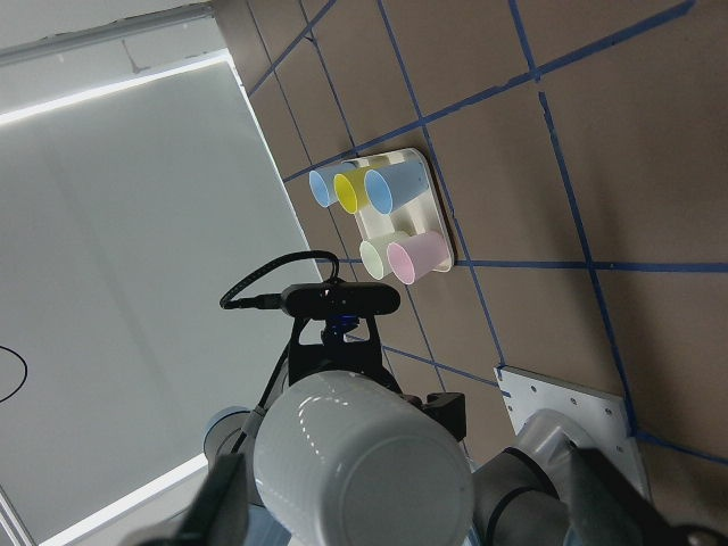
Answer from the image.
[INFO] the spot at pixel 603,67 observed depth: 521mm
[INFO] camera-to-spot at pixel 398,65 distance: 797mm
[INFO] the spot at pixel 531,185 range from camera: 670mm
[INFO] depth of the spot at pixel 528,437: 794mm
[INFO] camera-to-spot at pixel 82,168 distance: 1506mm
[INFO] camera-to-spot at pixel 443,90 distance: 737mm
[INFO] the spot at pixel 562,258 depth value: 678mm
